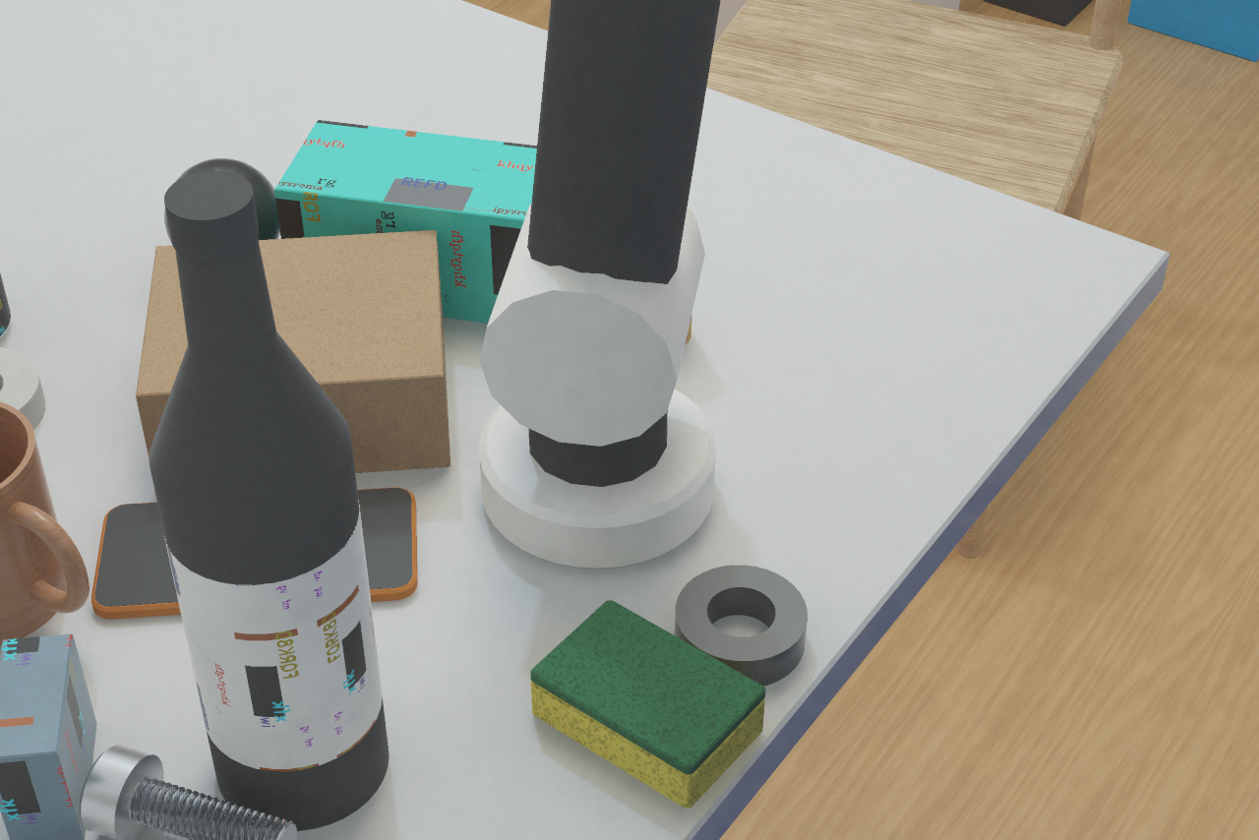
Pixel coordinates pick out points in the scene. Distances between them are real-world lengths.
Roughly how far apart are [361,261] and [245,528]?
348 mm

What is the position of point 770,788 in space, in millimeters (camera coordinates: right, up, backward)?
(144, -376, -1978)

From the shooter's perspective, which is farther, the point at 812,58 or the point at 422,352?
the point at 812,58

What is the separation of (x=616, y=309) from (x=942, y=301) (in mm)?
322

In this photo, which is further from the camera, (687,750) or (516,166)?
(516,166)

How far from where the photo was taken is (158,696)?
0.89 m

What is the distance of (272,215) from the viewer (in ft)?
3.63

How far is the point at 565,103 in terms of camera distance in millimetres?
813

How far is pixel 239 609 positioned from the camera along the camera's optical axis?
2.431ft

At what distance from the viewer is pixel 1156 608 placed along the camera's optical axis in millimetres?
2171

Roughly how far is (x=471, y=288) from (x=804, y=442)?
0.21m

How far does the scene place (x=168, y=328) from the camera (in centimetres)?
99.3

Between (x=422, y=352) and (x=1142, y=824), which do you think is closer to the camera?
(x=422, y=352)

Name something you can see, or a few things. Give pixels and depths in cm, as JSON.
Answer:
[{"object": "sponge", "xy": [648, 702], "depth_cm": 84.6}]

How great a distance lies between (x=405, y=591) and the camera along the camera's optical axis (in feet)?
3.05

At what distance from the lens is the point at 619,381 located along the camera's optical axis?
2.881ft

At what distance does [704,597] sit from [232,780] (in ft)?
0.76

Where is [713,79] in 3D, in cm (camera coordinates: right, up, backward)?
(9.3, 37.7, -214.6)
